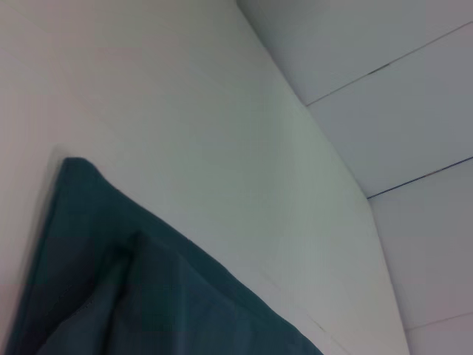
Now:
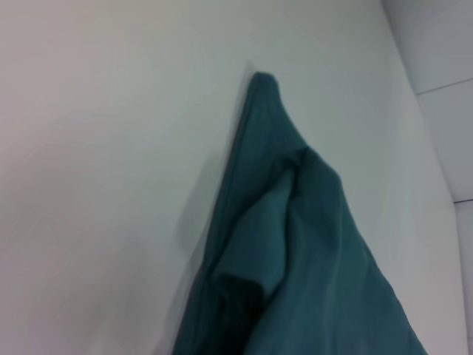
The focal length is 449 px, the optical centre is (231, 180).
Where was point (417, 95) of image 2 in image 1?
[307, 105]
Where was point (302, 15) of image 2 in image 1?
[137, 71]
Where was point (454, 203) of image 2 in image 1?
[368, 198]
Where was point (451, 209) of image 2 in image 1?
[365, 205]
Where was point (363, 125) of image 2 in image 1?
[240, 161]
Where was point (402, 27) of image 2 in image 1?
[276, 45]
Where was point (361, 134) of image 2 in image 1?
[237, 172]
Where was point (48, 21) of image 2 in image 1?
out of view
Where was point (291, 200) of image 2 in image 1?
[119, 301]
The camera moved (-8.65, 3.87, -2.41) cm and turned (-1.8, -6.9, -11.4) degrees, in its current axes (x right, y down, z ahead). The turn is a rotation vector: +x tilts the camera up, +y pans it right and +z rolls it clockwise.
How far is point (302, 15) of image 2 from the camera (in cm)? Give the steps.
Same point in image 1: (137, 71)
Lens distortion: small
With the camera's turn undone = (137, 71) rotated by (1.8, 6.9, 11.4) degrees = (216, 47)
Shift in x = 216 - 302 = -86 px
Pixels from centre = 216 - 231 = -15 px
Depth = (focal length * move right - pixels from centre * move ahead) / shift = (449 * (-8.65) - (-15) * (-2.41)) / (-86) = (-3883.85 - 36.15) / (-86) = -3920 / (-86) = 45.6 cm
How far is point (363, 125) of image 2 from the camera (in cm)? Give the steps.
Same point in image 1: (240, 161)
Lens distortion: small
With the camera's turn undone = (240, 161) rotated by (1.8, 6.9, 11.4) degrees = (299, 154)
Shift in x = 299 - 363 = -64 px
Pixels from centre = 299 - 231 = 68 px
Depth = (focal length * move right - pixels from centre * move ahead) / shift = (449 * (-8.65) - 68 * (-2.41)) / (-64) = (-3883.85 - (-163.88)) / (-64) = -3719.97 / (-64) = 58.1 cm
